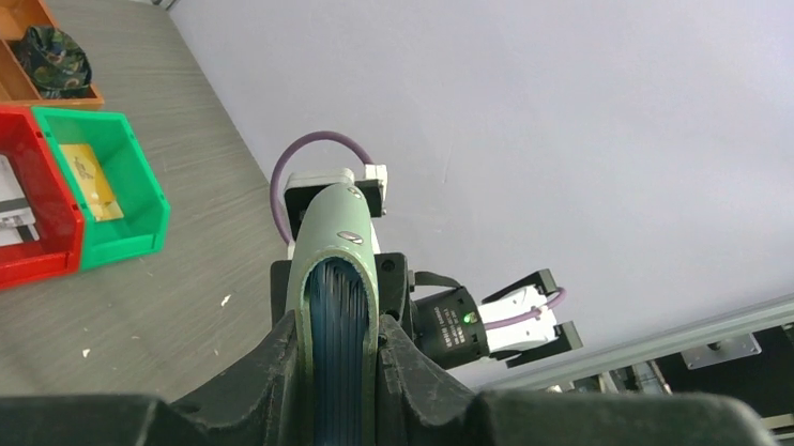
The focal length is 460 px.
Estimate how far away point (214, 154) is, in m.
0.848
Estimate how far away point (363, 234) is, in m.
0.125
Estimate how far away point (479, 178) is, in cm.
82.2
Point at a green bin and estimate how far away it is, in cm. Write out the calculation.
Position in the image: (140, 202)
Edges: (86, 112), (131, 257)
Apparent size = √((131 − 86)² + (257 − 112)²) = 152 px
True size ≈ 18.4 cm
Depth = focal length × true size ÷ apparent size = 460 × 18.4 ÷ 152 = 55.7 cm
